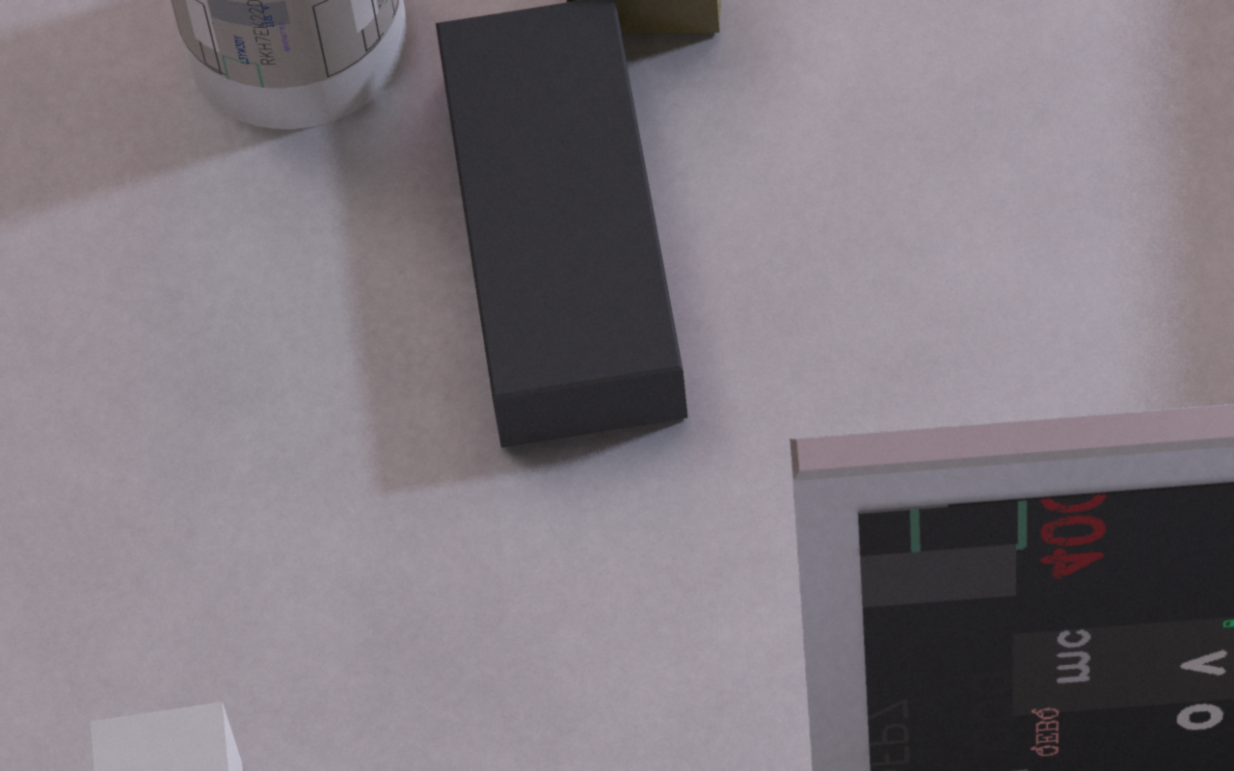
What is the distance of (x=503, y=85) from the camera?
85.4cm

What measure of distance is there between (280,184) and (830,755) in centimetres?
28.3

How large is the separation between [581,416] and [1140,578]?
243mm

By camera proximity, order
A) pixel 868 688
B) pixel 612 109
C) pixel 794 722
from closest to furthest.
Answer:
1. pixel 868 688
2. pixel 794 722
3. pixel 612 109

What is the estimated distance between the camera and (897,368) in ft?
2.730

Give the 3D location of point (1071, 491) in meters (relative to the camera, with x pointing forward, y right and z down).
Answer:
(0.580, 0.066, 0.015)

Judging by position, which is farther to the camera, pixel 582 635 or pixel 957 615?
pixel 582 635

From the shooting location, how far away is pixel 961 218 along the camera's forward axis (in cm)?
85.1

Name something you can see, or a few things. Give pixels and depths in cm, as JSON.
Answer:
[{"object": "block", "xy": [560, 223], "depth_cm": 83.4}]

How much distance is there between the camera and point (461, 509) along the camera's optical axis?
82.1cm

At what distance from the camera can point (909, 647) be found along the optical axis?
23.86 inches

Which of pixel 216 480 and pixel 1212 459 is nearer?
pixel 1212 459

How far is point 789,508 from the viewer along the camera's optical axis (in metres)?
0.816

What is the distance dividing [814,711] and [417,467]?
0.223 metres

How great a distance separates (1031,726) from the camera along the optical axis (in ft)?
2.042

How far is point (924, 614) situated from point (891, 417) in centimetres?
22.8

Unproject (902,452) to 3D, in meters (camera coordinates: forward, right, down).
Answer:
(0.577, 0.041, 0.010)

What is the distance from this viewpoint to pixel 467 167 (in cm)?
84.3
